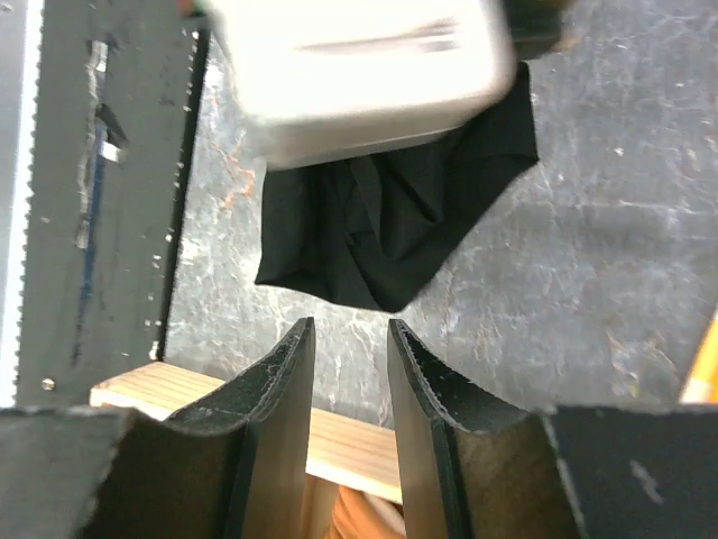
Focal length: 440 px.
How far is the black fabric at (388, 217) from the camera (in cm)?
21.2
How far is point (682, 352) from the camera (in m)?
0.191
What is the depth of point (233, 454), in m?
0.052
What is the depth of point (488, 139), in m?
0.205
